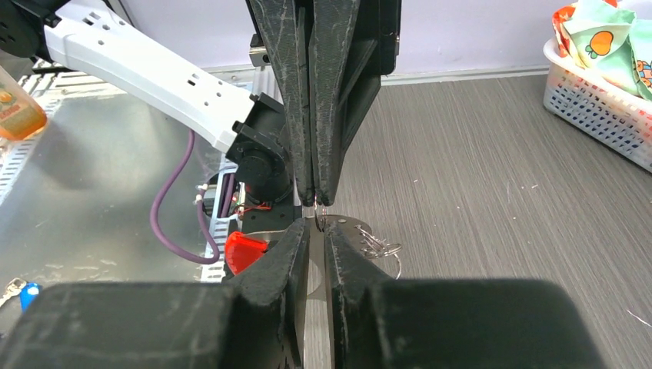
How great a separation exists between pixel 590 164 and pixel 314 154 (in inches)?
21.11

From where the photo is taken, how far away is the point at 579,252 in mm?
411

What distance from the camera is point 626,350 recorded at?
34.9 centimetres

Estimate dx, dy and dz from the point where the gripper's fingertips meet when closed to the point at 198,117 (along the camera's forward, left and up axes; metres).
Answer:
(0.202, 0.128, 0.094)

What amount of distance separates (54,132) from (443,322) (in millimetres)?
754

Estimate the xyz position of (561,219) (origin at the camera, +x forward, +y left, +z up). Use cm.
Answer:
(43.8, -31.9, -4.1)

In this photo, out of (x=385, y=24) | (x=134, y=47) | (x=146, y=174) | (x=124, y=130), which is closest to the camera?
(x=385, y=24)

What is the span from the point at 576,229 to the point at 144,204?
59.9 centimetres

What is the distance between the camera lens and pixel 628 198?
45.0cm

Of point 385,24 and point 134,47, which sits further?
point 134,47

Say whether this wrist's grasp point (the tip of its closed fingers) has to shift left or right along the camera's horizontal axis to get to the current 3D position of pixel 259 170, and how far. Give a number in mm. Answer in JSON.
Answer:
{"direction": "left", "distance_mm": 68}

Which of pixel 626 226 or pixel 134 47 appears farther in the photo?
pixel 626 226

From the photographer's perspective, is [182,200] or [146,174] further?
[146,174]

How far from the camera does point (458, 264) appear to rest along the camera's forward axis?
1.353 ft

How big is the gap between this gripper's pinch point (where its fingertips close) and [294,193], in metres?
0.334

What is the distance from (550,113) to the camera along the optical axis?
0.549 metres

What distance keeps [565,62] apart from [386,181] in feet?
0.976

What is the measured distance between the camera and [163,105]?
351 mm

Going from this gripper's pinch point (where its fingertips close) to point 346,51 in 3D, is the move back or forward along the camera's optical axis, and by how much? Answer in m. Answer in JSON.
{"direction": "back", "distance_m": 0.031}

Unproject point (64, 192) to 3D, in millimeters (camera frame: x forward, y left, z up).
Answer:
(511, 400, -6)

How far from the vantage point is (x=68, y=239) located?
0.462 meters

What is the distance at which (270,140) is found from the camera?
36.6 centimetres

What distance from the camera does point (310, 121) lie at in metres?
0.126

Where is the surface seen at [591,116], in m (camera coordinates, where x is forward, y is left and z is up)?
(0.486, -0.398, 0.107)

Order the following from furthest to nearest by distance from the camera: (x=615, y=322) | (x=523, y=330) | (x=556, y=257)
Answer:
(x=556, y=257) → (x=615, y=322) → (x=523, y=330)

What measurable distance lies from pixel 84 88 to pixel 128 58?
446 mm

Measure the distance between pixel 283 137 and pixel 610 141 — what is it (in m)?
0.483
